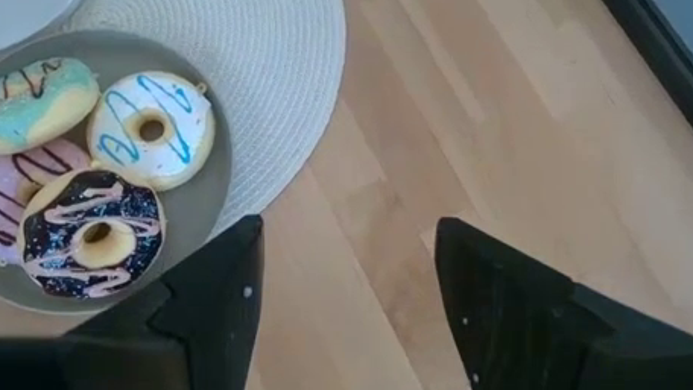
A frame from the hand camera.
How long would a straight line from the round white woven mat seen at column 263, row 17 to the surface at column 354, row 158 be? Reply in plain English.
The actual distance between the round white woven mat seen at column 263, row 17 and the surface at column 354, row 158 is close to 5.3 in.
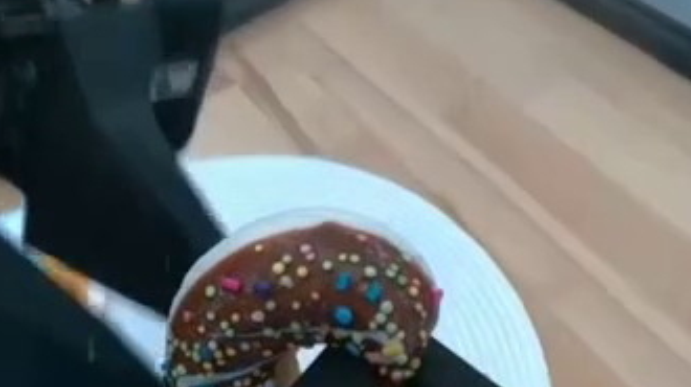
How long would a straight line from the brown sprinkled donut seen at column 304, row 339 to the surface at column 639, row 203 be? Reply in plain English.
The actual distance between the brown sprinkled donut seen at column 304, row 339 and the surface at column 639, row 203 is close to 14.7 in.
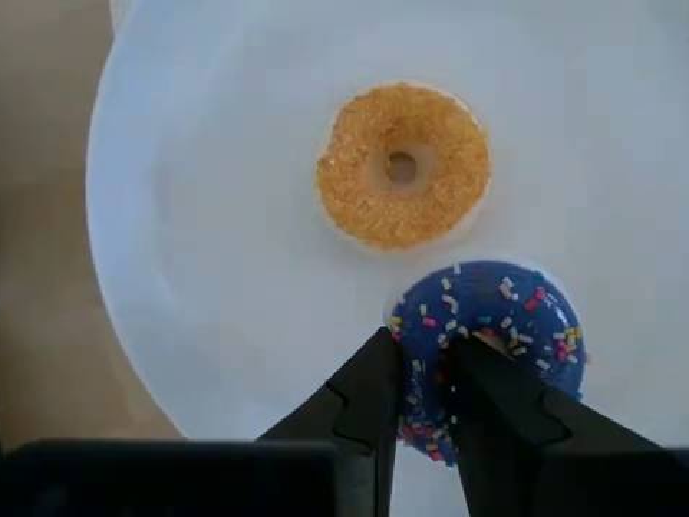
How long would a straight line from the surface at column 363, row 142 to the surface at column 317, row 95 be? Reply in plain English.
The actual distance between the surface at column 363, row 142 and the surface at column 317, row 95 is close to 1.2 in.
